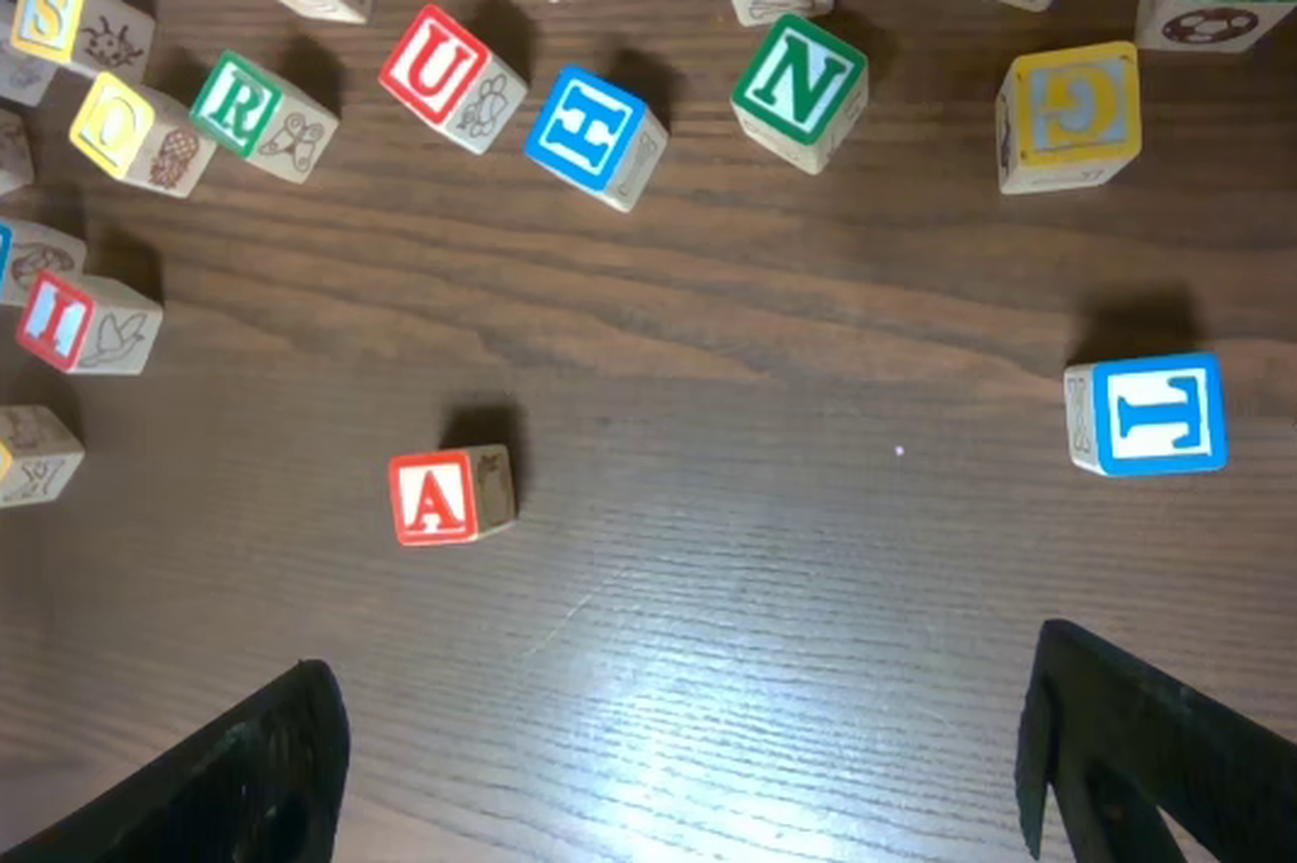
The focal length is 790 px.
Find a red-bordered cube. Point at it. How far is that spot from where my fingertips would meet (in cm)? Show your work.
Where the fingertips would meet: pixel (662, 711), depth ≈ 9.5 cm
Red-bordered cube: pixel (454, 486), depth ≈ 25.2 cm
Ahead = object depth - fingertip depth = 25.2 - 9.5 = 15.7 cm
Right of the fingertips ≈ -6.7 cm
Down from the fingertips ≈ -1.5 cm
Distance = sqrt(ahead^2 + right^2 + down^2) = sqrt(15.7^2 + (-6.7)^2 + (-1.5)^2) = 17.1 cm
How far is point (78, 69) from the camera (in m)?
0.293
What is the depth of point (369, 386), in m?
0.292
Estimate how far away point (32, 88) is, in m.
0.321
